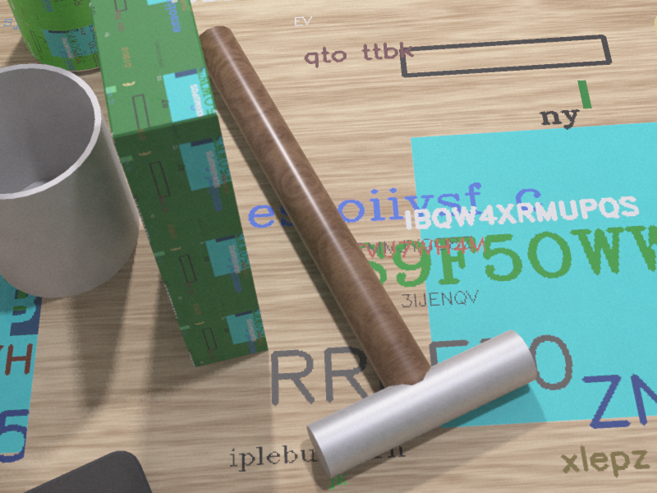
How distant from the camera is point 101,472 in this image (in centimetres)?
51.0

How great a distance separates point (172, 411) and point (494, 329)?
0.549 feet

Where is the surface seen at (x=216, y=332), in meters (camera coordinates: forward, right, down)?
(0.520, -0.054, 0.041)

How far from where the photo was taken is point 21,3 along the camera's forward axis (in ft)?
1.998

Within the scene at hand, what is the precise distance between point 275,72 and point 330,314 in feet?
0.553

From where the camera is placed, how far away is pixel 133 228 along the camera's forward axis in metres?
0.580

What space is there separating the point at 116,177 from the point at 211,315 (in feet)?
0.303

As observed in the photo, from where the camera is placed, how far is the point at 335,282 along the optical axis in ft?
1.785

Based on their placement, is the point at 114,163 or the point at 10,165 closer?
the point at 114,163

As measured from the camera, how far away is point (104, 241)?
1.813ft

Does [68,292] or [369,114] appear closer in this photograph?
[68,292]

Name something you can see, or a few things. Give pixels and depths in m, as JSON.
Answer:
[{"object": "box", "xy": [179, 171], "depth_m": 0.410}]

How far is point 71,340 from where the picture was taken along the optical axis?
0.558m

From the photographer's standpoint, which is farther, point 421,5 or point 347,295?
point 421,5

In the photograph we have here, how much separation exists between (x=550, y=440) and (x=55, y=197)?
0.261m

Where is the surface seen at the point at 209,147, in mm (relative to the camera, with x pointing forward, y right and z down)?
(403, -44, -37)

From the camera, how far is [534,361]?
1.684 ft

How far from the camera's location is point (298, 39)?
660 millimetres
